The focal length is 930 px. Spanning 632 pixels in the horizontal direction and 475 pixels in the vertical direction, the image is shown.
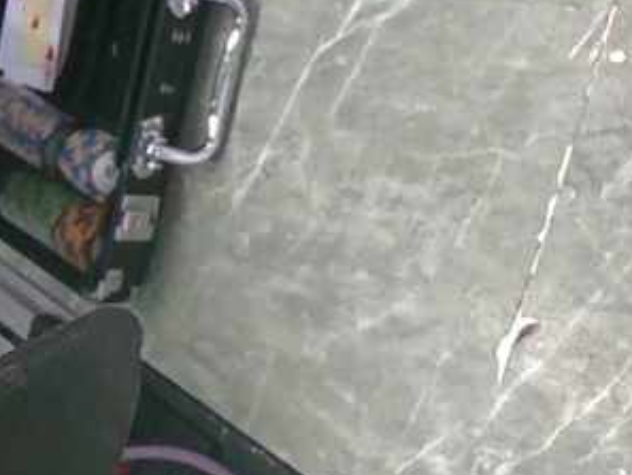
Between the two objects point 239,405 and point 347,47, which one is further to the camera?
point 239,405

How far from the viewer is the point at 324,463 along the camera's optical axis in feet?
1.62

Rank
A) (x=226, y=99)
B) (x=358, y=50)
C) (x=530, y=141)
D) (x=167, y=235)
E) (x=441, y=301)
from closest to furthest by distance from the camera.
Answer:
(x=530, y=141)
(x=441, y=301)
(x=358, y=50)
(x=226, y=99)
(x=167, y=235)

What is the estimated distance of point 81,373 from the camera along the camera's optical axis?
0.13 metres

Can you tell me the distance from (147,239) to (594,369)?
0.963ft

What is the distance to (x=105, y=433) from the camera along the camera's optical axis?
140mm

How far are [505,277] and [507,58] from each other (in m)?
0.10

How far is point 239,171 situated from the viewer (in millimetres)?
541

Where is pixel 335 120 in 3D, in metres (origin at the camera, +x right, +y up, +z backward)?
(0.011, 0.062, -0.490)

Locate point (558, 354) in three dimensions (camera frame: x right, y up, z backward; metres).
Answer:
(0.107, -0.051, -0.397)

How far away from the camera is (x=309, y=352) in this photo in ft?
1.65

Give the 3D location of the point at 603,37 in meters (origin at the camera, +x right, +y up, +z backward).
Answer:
(0.124, 0.086, -0.382)

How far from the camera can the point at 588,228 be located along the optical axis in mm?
387

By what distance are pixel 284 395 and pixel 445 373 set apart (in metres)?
0.11

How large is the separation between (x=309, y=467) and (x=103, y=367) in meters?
0.38

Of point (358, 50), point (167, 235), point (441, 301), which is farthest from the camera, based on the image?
point (167, 235)

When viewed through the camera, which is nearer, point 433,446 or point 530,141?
point 530,141

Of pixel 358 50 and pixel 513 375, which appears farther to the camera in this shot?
pixel 358 50

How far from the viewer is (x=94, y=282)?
1.872 ft

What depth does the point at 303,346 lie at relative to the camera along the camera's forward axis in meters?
0.51

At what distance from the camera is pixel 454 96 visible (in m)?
0.44

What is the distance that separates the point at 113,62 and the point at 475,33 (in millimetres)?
271

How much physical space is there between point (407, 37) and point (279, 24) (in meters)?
0.09
